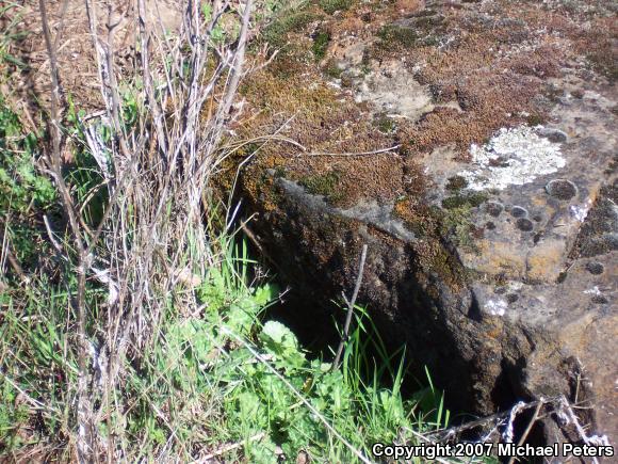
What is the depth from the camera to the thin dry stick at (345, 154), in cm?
267.6
